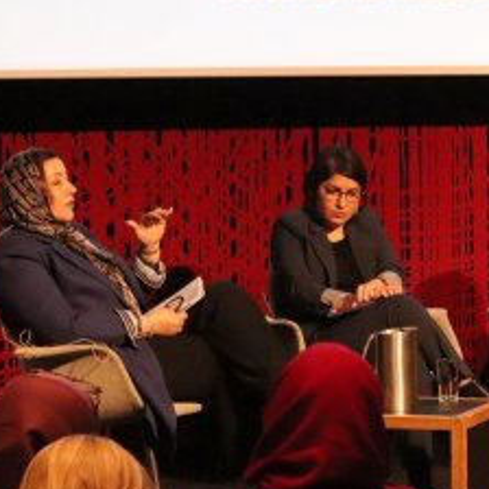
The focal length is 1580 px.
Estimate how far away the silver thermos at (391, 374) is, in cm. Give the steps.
Opposite edges: (389, 327), (396, 415)
Physical span across the line of sight ≈ 22.3 cm
Span in pixels = √((396 − 389)² + (415 − 327)²) = 88 px
Distance from the camera = focal length × physical span / span in pixels = 1580 × 22.3 / 88 = 400.4 cm
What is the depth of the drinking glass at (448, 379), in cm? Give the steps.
Opposite edges: (446, 358), (448, 405)
Physical span across the line of sight ≈ 12.3 cm
Span in pixels = √((448 − 446)² + (405 − 358)²) = 47 px
Distance from the camera = focal length × physical span / span in pixels = 1580 × 12.3 / 47 = 413.5 cm
